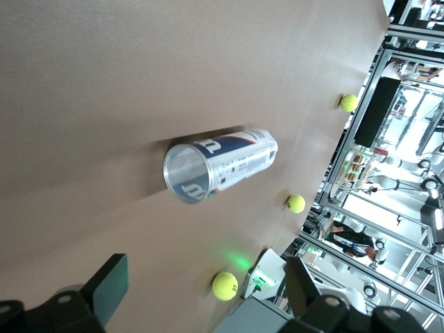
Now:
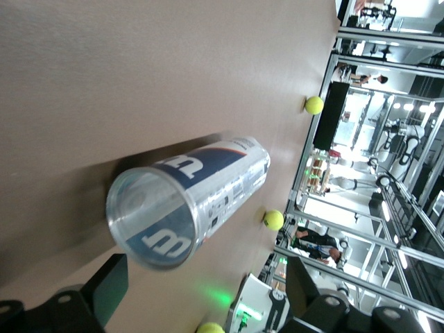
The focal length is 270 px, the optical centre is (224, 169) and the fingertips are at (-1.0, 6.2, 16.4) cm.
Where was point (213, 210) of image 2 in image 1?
[223, 173]
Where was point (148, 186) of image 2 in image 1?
[188, 156]
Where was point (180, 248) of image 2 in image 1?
[202, 195]
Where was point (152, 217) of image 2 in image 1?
[189, 175]
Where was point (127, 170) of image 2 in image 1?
[177, 144]
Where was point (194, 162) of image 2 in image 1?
[215, 144]
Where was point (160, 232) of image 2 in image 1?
[192, 185]
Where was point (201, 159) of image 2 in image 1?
[220, 143]
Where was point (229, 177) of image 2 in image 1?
[238, 156]
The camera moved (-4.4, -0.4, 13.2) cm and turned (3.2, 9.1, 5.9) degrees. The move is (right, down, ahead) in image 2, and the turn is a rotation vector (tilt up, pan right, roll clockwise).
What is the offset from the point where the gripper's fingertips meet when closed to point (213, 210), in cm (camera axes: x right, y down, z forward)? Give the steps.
In image 1: (223, 173)
Lens distortion: small
Corrected for the turn = (223, 173) rotated by (-3.2, -9.1, -5.9) degrees = (181, 191)
Parallax in x = 181 - 213 = -32 px
Pixels from centre = 181 - 224 = -43 px
Depth = (focal length * move right - pixels from centre * move ahead) / parallax = (270 * (-4.4) - (-43) * 13.2) / (-32) = (-1188 - (-567.6)) / (-32) = -620.4 / (-32) = 19.4 cm
Right of the camera = (x - centre x) * depth / focal length = (213 - 224) * 19.4 / 270 = -0.8 cm
Down from the camera = (y - centre y) * depth / focal length = (210 - 169) * 19.4 / 270 = 2.9 cm
From the fingertips = (right, down, depth) - fingertips = (-0.8, 2.9, 19.4) - (-1.0, 6.2, 16.4) = (0.2, -3.3, 3.0) cm
Is that point where the fingertips would close? no
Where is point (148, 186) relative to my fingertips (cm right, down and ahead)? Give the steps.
In image 1: (188, 156)
Lens distortion: small
Corrected for the turn = (188, 156) rotated by (-3.2, -9.1, -5.9) degrees = (143, 177)
Parallax in y = 177 - 186 = -9 px, too small to triangulate
Depth by eye ≈ 21.0 cm
Right of the camera = (x - centre x) * depth / focal length = (148 - 224) * 21.0 / 270 = -5.9 cm
Down from the camera = (y - centre y) * depth / focal length = (186 - 169) * 21.0 / 270 = 1.3 cm
From the fingertips = (right, down, depth) - fingertips = (-5.9, 1.3, 21.0) - (-1.0, 6.2, 16.4) = (-4.9, -4.9, 4.6) cm
Is that point where the fingertips would close? no
